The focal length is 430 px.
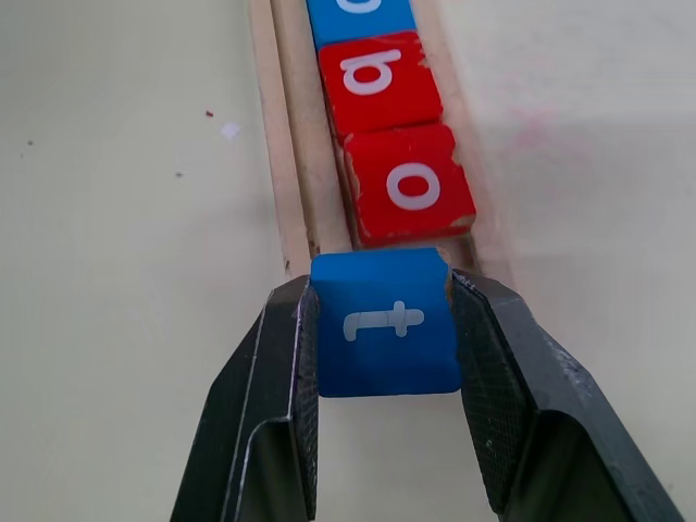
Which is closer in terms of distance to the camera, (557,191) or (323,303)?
(323,303)

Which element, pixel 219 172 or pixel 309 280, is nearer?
pixel 309 280

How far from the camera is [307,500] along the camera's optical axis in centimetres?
6.6

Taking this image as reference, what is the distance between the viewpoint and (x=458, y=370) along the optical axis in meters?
0.092

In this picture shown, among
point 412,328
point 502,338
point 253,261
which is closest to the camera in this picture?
point 502,338

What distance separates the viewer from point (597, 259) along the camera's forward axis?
121mm

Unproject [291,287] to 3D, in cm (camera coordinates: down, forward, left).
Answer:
(0.6, 9.3, 1.1)

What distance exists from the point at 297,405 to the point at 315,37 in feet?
0.377

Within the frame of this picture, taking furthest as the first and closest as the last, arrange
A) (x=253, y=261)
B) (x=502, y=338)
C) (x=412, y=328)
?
1. (x=253, y=261)
2. (x=412, y=328)
3. (x=502, y=338)

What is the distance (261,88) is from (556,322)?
0.362ft

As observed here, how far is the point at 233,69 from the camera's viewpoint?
5.45 inches

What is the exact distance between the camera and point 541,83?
13.9 centimetres

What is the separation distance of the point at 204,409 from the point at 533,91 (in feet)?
0.441

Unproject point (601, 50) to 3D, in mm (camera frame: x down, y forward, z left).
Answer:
(-71, 143, -88)

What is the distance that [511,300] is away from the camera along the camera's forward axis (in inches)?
2.99

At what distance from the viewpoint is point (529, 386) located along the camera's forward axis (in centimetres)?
6.0

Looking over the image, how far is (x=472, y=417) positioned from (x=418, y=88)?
0.091 meters

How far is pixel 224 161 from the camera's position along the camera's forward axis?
5.12 inches

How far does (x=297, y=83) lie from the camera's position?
0.133m

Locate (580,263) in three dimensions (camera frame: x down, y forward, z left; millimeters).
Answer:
(1, 121, -67)

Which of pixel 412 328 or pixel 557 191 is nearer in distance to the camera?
pixel 412 328

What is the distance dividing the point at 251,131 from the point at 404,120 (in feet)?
0.153
